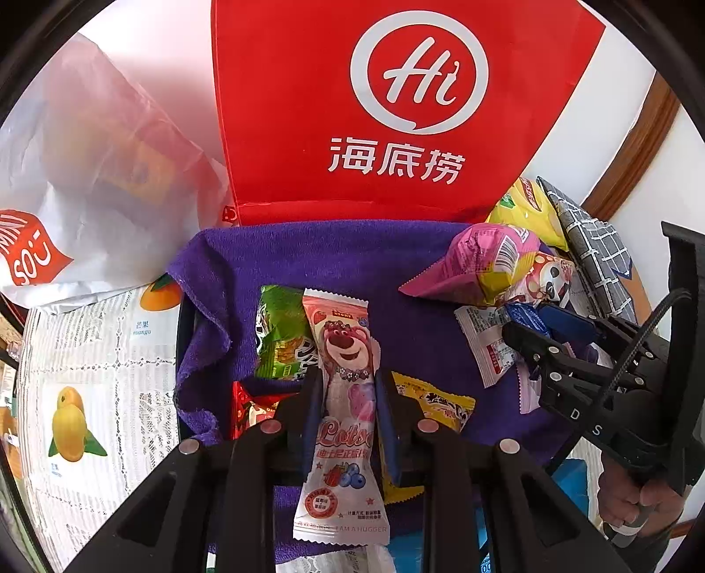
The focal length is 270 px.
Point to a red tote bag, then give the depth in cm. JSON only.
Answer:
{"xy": [396, 110], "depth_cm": 12.6}

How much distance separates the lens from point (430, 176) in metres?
0.173

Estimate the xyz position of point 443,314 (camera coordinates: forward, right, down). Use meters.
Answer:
(0.209, 0.077, 0.007)

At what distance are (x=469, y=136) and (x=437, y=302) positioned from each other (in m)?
0.132

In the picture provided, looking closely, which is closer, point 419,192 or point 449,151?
point 449,151

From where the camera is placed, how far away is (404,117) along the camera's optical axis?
131 millimetres

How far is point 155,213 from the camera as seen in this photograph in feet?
0.457

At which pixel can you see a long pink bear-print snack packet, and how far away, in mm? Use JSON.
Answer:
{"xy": [343, 440], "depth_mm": 94}

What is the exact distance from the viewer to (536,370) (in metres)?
0.142

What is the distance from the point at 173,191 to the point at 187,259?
0.051 metres

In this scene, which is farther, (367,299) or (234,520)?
(367,299)

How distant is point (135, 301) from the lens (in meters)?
0.173

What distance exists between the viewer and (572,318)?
0.157 metres

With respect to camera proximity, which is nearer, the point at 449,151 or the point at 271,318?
the point at 271,318

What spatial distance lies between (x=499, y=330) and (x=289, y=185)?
0.184 metres

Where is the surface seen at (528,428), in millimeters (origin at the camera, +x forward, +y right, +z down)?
(170, 149, 100)

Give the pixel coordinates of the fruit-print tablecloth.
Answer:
(88,374)

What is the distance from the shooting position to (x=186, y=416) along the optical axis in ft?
0.373

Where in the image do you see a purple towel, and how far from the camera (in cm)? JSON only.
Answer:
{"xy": [352, 255], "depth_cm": 21.4}

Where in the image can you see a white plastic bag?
(88,176)

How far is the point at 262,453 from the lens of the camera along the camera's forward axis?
0.063 metres

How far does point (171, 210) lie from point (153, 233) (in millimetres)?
21

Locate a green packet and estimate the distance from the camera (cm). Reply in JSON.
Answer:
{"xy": [282, 335], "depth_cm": 13.1}
